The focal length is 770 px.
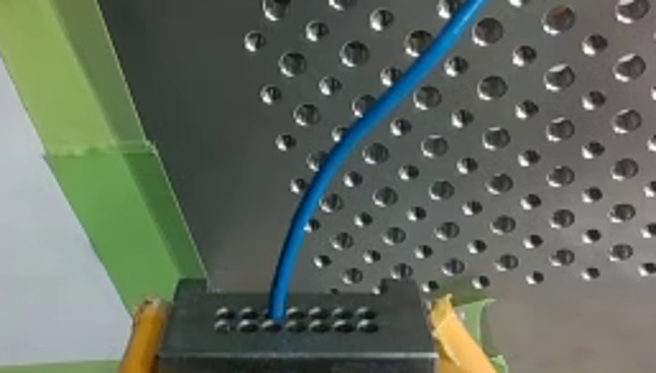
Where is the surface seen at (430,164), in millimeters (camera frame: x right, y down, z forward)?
(36, -7, 272)

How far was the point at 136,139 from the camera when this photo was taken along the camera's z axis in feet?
0.900

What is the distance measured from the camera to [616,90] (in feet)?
0.814

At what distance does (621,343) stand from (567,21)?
0.155m

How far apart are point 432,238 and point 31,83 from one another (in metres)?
0.156

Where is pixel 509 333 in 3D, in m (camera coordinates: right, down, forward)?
(0.076, 0.062, 0.328)

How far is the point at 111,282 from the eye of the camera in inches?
13.03

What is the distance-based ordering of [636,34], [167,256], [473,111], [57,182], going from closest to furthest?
[636,34]
[473,111]
[57,182]
[167,256]

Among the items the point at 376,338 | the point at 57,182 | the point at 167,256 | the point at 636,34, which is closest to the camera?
the point at 376,338

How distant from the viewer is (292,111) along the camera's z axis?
26.1 centimetres

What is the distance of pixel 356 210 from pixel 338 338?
17.1 cm

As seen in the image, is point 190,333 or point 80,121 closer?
point 190,333

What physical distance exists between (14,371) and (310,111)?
0.768 ft

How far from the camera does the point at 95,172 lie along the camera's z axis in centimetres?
28.6

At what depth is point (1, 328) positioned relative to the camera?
1.185 ft

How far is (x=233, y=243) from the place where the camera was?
12.01 inches

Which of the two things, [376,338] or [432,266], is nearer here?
[376,338]

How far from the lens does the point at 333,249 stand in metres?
0.303

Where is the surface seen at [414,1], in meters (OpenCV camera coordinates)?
(0.025, -0.055, 0.233)

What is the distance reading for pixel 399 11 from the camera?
0.235 meters

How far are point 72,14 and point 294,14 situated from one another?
0.071 m

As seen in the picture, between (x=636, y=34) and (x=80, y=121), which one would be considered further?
(x=80, y=121)
